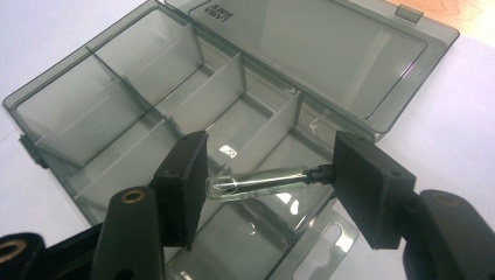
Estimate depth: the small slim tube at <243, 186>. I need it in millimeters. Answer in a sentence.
Along the camera's viewing axis, the small slim tube at <243, 186> is 83 mm out.

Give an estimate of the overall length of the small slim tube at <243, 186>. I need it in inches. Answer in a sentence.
Physically, the small slim tube at <243, 186> is about 1.3 in in length.

